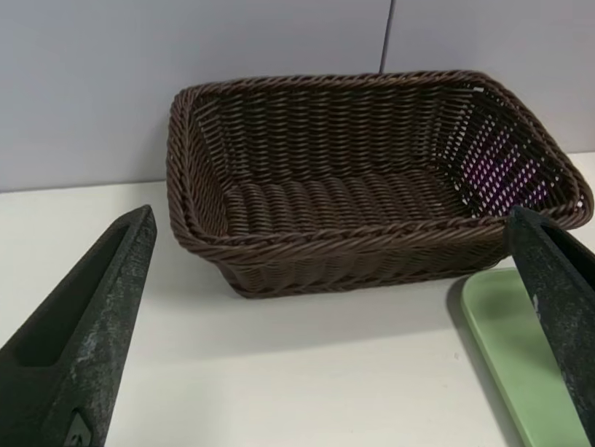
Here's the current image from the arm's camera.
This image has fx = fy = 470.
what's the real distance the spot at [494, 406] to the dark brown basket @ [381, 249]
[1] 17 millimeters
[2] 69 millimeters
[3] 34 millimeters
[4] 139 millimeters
[4] 139 millimeters
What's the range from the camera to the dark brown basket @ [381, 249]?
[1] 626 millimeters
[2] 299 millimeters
[2] 299 millimeters
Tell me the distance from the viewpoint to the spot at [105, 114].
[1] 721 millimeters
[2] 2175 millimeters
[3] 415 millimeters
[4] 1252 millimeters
[3] 415 millimeters
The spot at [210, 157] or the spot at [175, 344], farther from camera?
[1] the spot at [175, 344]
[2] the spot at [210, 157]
[2] the spot at [210, 157]
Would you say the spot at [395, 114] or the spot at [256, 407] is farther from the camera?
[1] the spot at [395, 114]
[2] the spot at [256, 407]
[1] the spot at [395, 114]
